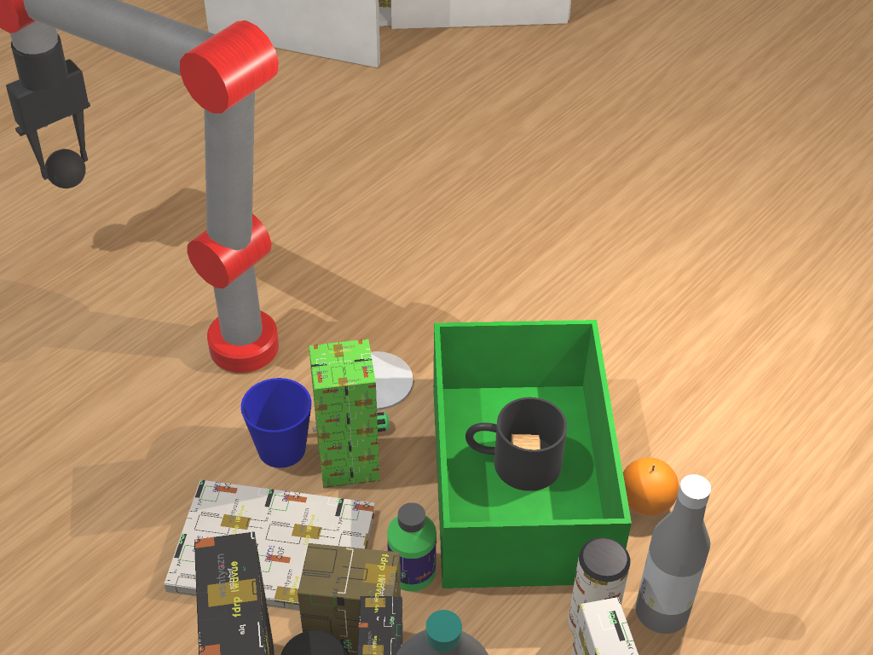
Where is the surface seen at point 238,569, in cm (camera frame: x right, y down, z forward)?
(-18.7, 22.8, 117.7)

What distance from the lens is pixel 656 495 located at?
143.9 cm

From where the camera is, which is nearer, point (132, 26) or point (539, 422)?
point (132, 26)

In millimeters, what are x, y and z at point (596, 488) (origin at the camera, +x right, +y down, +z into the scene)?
(193, 194, 1506)

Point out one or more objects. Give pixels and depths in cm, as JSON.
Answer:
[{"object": "cup", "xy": [278, 413], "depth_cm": 154.3}, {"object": "can", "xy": [598, 575], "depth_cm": 127.1}]

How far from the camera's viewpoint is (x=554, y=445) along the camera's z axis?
1453mm

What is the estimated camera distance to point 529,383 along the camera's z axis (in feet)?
5.279

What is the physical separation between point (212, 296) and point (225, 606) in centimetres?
66.0

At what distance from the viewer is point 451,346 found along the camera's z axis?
5.095 ft

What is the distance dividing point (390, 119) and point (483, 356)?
1.924 feet

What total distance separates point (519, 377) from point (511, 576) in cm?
29.5

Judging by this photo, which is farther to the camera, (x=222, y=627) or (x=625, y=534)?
(x=625, y=534)

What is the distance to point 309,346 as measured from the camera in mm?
1414

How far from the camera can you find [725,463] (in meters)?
1.537

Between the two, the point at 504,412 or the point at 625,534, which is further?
the point at 504,412

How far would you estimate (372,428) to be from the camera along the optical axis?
4.717ft

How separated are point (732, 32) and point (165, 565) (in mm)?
1370

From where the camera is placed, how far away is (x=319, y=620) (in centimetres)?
126.1
